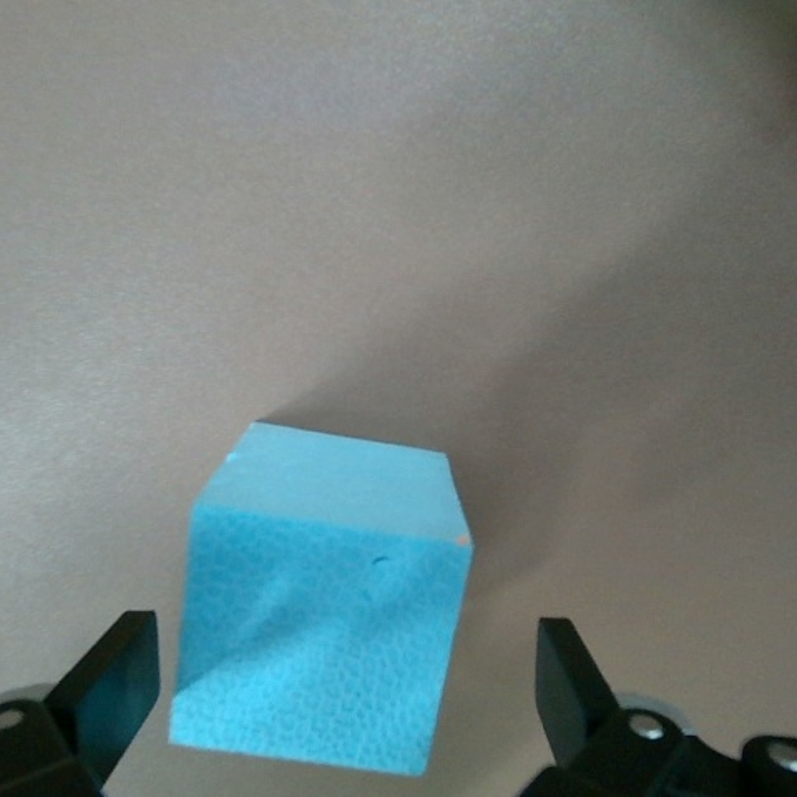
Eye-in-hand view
To line the hand up with the light blue block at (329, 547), how far left or right, and how far up or down in centimeters? Roughly is fine.
left: 0, up: 4
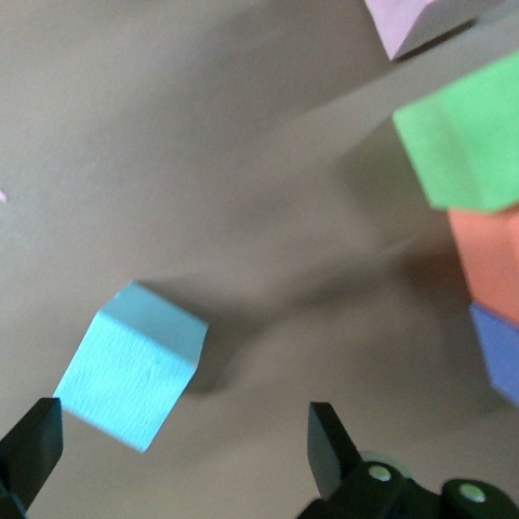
To line the hand up with the orange block at (507, 245), how far left or right, and how far up or down in centimeters? Roughly is fine.
right: 15, up: 7
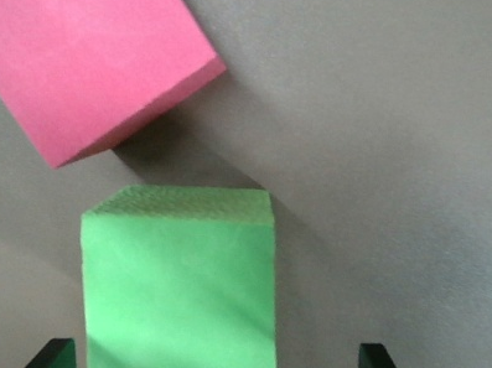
To line the hand up with the pink block at (68, 15), how far left or right, and how far up or down in centimeters? Roughly is fine.
left: 4, up: 11
